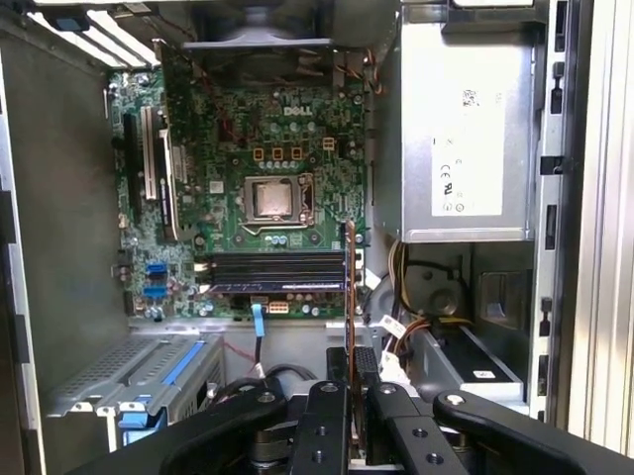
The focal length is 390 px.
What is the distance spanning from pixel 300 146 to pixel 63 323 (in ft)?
0.82

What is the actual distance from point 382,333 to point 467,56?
26.7 centimetres

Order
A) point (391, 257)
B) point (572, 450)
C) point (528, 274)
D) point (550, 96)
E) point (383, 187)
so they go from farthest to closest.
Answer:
point (391, 257), point (383, 187), point (528, 274), point (550, 96), point (572, 450)

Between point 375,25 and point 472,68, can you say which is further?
point 375,25

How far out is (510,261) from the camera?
26.9 centimetres

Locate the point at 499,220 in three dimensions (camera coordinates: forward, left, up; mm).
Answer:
(238, -111, 13)

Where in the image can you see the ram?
(349, 287)

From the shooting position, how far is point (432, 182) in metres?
0.24

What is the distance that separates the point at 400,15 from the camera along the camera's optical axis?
0.749 ft

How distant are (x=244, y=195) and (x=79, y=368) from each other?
20.6 centimetres

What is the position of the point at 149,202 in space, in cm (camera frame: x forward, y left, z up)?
(38.5, 16.6, 3.9)

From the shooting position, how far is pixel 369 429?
0.11m

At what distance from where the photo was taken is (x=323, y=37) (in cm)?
23.5

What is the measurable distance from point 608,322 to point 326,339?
25.4 cm

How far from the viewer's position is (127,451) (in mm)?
81

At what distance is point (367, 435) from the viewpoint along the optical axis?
114 millimetres

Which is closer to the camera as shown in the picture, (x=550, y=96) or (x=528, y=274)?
(x=550, y=96)

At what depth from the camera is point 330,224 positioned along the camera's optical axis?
384 millimetres
